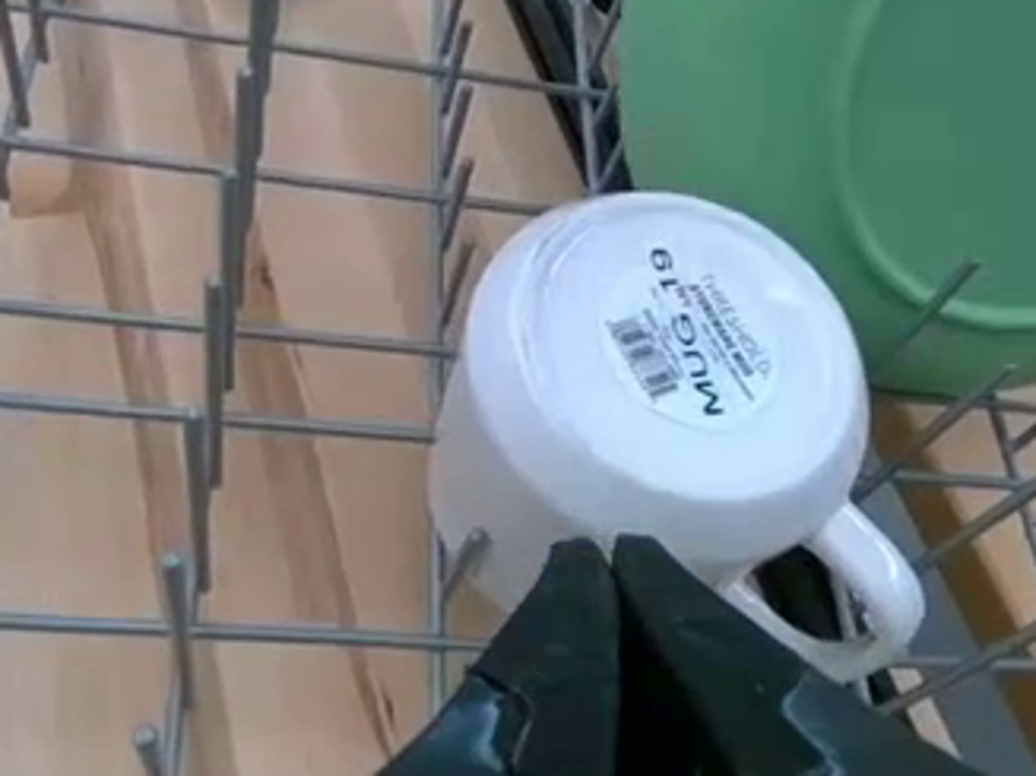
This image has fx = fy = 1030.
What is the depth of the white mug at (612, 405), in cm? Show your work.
Physical size ≈ 9.9 cm
Opposite edges: (455, 371), (860, 459)
Size in the image = sqrt((860 - 455)^2 + (459 - 371)^2) = 414 px
Depth = focal length * physical size / size in the image = 1030 * 9.9 / 414 = 24.6 cm
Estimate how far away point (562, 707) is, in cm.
7.0
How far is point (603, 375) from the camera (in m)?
0.243
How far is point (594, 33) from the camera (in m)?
0.473
